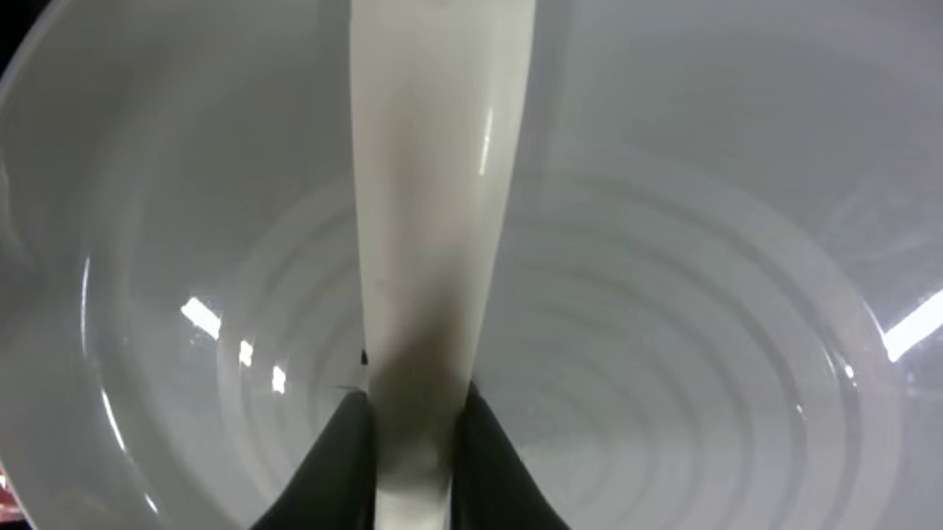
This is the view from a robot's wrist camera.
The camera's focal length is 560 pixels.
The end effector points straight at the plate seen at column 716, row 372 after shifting 46 millimetres to the right and 16 millimetres up.
